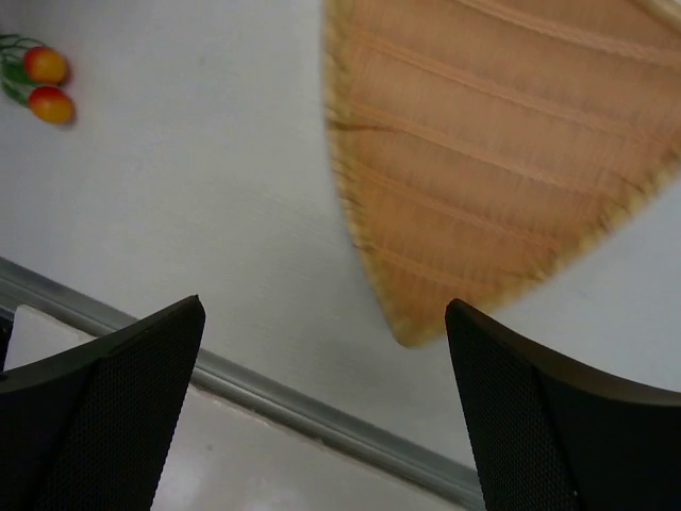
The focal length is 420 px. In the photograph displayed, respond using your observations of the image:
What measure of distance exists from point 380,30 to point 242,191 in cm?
13.6

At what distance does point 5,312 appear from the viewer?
0.342 metres

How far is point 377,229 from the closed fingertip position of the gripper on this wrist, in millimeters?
136

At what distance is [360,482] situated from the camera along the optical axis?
325 millimetres

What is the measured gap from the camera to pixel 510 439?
0.309ft

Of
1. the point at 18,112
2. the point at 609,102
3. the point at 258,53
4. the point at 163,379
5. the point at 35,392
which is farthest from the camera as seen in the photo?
the point at 18,112

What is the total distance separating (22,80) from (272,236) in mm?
199

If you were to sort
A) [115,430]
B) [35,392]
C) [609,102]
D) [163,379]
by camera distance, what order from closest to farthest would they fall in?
[35,392] → [115,430] → [163,379] → [609,102]

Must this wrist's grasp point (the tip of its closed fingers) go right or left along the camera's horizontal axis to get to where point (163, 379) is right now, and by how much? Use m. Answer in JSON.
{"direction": "left", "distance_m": 0.044}

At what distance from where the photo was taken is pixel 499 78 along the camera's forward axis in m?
0.243

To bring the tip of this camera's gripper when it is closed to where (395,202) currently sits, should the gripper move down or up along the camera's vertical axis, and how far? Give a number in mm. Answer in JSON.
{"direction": "up", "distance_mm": 54}

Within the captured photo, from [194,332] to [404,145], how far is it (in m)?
0.175

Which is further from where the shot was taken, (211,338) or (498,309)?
(211,338)

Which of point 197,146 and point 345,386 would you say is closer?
point 197,146

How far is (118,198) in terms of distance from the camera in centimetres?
30.6

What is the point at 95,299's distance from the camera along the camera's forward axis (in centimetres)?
32.9

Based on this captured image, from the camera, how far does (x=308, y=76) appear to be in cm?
26.8

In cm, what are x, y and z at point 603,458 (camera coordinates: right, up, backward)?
(3.9, -2.9, -6.1)

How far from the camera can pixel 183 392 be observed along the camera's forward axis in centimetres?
13.5

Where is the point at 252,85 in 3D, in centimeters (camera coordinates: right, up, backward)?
(-5.8, 11.7, -27.5)

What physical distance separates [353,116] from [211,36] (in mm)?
109

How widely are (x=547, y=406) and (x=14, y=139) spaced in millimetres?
383

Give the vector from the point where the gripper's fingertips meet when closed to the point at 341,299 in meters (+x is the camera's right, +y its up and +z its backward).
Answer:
(0.006, -0.010, -0.149)

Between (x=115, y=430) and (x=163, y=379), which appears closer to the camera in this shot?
(x=115, y=430)

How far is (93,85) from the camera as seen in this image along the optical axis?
0.951ft

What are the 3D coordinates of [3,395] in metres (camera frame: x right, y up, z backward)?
(-0.054, -0.021, -0.066)

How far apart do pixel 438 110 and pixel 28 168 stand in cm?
30.3
